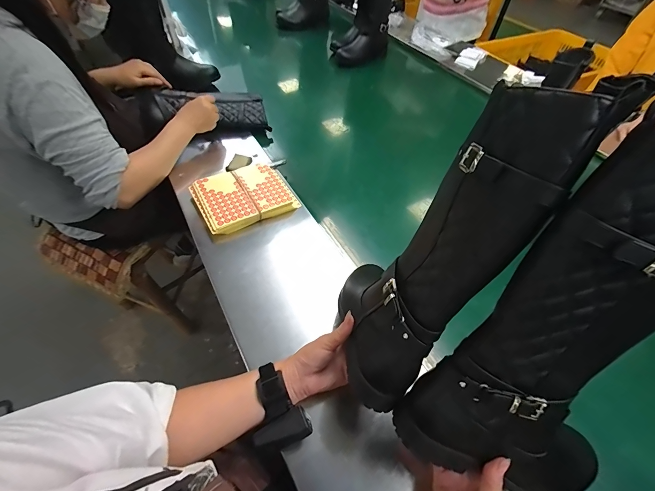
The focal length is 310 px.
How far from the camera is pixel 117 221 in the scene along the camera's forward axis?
2.622ft

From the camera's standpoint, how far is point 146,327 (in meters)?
1.280

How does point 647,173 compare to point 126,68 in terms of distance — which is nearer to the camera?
point 647,173

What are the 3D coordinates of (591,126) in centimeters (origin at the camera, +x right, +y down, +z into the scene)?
(17.6, -7.9, 20.4)

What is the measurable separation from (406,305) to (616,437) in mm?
1092

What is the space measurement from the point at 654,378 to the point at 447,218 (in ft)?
3.660

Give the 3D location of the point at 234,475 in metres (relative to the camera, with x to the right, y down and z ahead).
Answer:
(-0.125, 0.311, 0.414)

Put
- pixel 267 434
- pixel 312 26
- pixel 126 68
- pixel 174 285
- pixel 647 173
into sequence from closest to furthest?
pixel 647 173 < pixel 267 434 < pixel 126 68 < pixel 174 285 < pixel 312 26

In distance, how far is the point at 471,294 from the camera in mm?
286

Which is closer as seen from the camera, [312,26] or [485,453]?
[485,453]

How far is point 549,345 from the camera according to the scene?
0.900 ft

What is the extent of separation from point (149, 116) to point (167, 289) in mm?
589

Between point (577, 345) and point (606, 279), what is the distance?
74mm

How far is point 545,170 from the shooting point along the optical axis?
22.6 cm

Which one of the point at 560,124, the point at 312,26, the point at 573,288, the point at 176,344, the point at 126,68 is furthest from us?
the point at 312,26

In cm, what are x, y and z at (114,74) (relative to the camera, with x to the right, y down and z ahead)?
(-54.6, -44.0, 78.7)

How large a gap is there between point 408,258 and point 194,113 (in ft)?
2.156

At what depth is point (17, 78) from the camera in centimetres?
48.9

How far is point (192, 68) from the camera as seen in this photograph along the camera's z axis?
96.4cm

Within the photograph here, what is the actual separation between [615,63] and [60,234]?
1.834 metres

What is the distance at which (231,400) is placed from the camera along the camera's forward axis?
0.396 m

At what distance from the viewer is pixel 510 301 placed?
26.7 centimetres

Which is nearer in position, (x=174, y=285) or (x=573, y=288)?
(x=573, y=288)
